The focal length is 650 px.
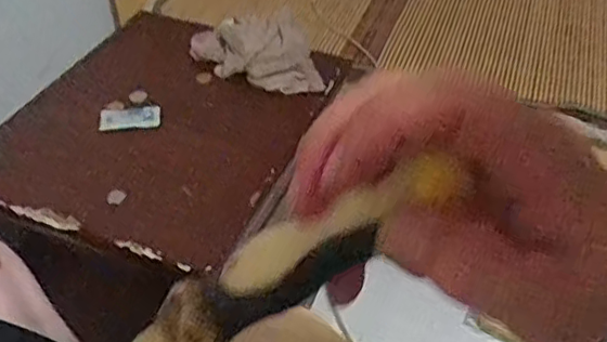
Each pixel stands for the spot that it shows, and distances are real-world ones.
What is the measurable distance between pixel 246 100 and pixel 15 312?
0.355 m

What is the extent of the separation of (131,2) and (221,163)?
534 millimetres

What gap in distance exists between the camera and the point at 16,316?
2.391 feet

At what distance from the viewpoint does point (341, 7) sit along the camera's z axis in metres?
1.224

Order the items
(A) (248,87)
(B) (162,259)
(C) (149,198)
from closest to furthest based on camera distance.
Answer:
1. (B) (162,259)
2. (C) (149,198)
3. (A) (248,87)

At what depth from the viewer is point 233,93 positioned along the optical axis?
77.5cm

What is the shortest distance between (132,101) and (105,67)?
0.259ft

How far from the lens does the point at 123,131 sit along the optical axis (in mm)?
726

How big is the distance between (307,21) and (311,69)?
12.23 inches

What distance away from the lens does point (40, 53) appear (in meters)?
1.006

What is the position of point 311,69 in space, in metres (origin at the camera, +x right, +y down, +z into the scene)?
(0.010, -0.121, 0.772)

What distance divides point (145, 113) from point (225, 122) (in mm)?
93

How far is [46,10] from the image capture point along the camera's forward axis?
1015 millimetres

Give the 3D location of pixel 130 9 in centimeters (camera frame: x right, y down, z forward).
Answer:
(-29.7, -27.9, 111.3)

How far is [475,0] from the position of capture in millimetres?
1126

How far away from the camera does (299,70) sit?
2.526 ft

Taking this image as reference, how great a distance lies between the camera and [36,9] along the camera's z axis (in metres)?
1.002

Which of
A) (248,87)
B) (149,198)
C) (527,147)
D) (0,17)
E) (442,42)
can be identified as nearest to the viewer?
(527,147)

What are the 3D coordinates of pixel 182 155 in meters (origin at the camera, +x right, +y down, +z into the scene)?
(-0.132, -0.017, 0.705)

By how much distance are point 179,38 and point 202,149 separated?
0.190 meters

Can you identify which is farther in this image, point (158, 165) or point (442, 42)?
point (442, 42)

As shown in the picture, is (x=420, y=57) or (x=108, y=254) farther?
(x=420, y=57)
